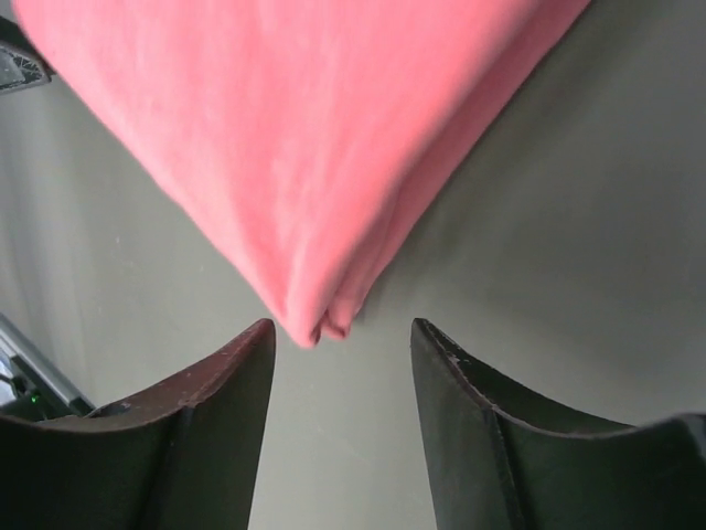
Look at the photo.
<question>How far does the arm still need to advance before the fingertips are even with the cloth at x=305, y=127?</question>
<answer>Looks like 2.6in.</answer>
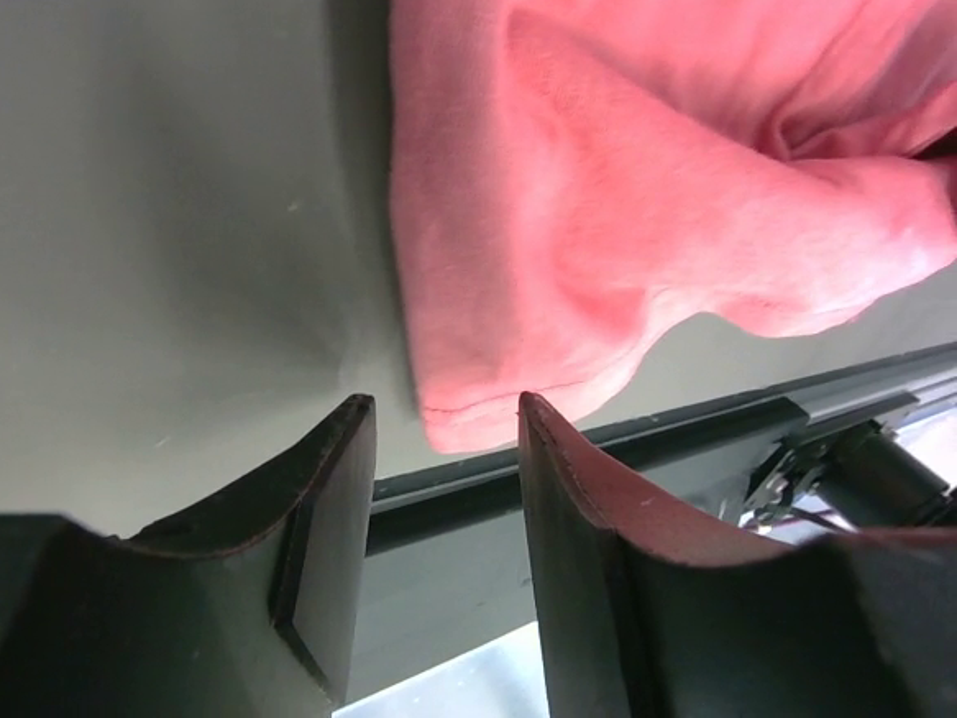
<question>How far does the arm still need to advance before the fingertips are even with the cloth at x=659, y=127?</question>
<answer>Looks like 1.2in.</answer>
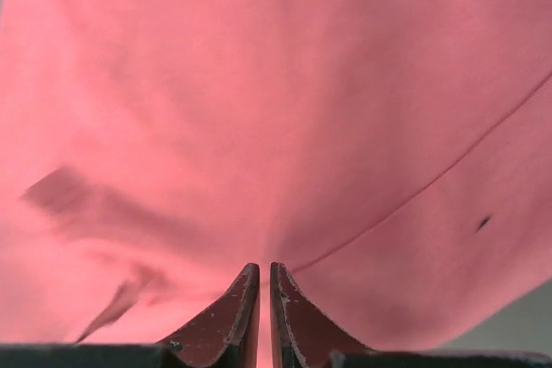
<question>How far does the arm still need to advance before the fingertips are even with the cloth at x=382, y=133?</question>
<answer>Looks like 0.9in.</answer>
